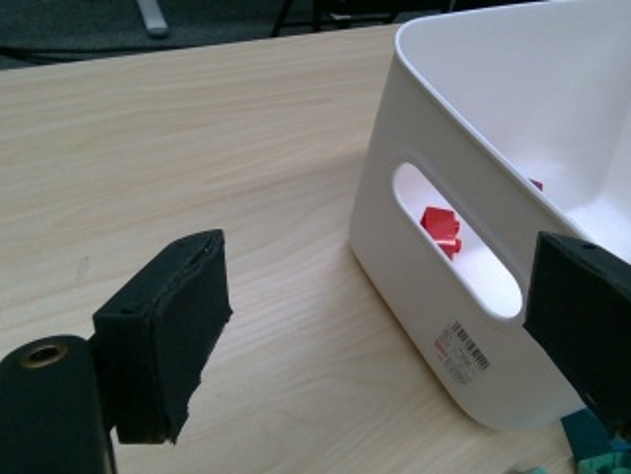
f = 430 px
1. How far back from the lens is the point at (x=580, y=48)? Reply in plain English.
In camera coordinates, the point at (x=580, y=48) has a depth of 0.286 metres.
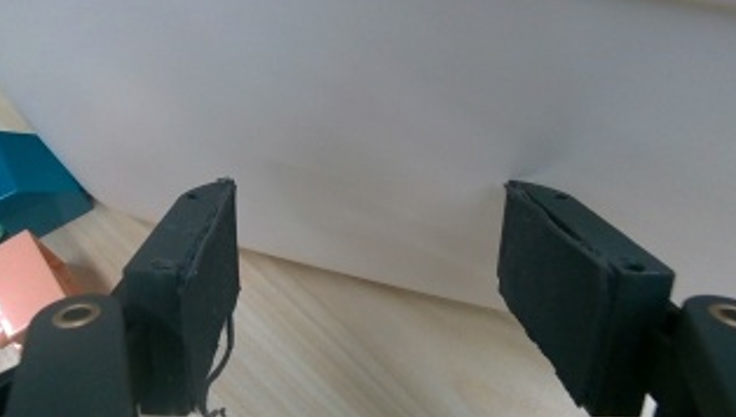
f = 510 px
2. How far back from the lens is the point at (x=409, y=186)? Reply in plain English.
In camera coordinates, the point at (x=409, y=186) has a depth of 0.116 metres.
